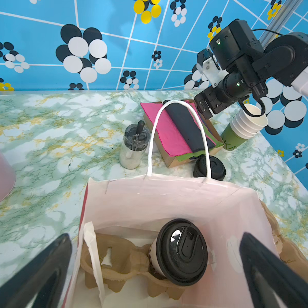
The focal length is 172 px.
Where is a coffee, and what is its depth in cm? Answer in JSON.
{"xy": [180, 252], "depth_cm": 26.7}
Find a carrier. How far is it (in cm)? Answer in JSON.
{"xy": [119, 256], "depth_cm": 34.2}
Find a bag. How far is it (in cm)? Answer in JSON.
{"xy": [164, 196], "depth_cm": 23.4}
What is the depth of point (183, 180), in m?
0.204
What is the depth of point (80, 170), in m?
0.438
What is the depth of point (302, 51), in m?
0.258
